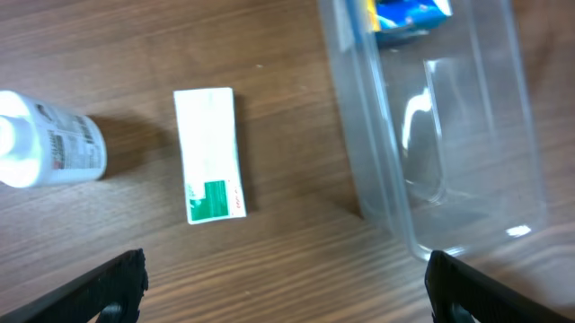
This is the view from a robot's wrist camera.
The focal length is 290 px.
Work out how far the gripper fingertips are from the bottle at (52, 144). Reply in plain English.
Answer:
The bottle at (52, 144) lies roughly 18.5 cm from the fingertips.
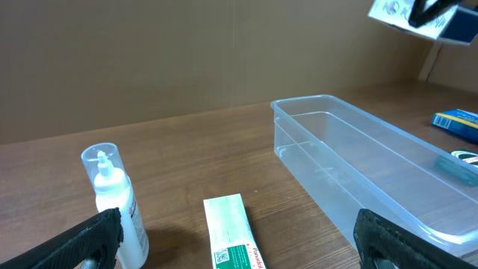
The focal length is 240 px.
Work out how far the gripper fingertips are from the bottle at (100, 156). Reply in plain English.
Answer:
The bottle at (100, 156) lies roughly 16.6 cm from the fingertips.
